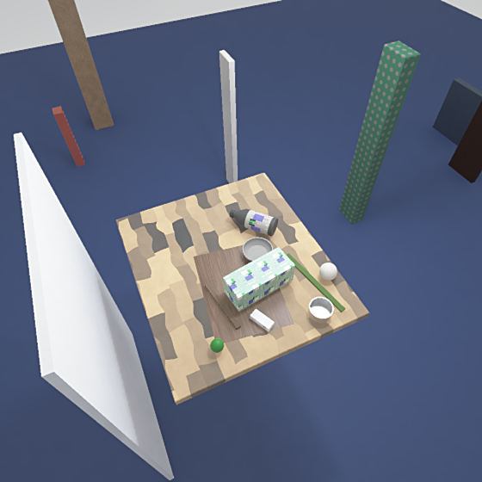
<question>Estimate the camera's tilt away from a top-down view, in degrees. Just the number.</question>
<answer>39</answer>
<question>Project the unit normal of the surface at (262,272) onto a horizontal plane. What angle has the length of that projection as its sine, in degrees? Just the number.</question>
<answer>0</answer>
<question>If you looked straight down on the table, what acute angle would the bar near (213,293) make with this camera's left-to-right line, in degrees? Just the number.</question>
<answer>56</answer>
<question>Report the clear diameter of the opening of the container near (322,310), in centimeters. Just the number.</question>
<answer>6.8</answer>
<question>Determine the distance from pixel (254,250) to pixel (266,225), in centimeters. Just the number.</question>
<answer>9.7</answer>
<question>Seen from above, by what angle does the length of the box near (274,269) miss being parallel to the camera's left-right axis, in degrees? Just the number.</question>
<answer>33</answer>
